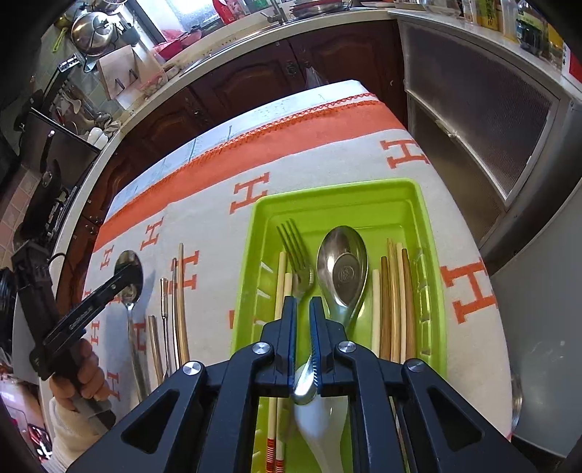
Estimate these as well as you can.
At which pixel can you see a steel fork, and how far away, in cm? (x=297, y=255), 17.6 cm
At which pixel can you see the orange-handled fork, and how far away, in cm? I don't see an orange-handled fork.
At which pixel can you see a large steel spoon, and how far away, in cm? (x=342, y=268), 14.8 cm
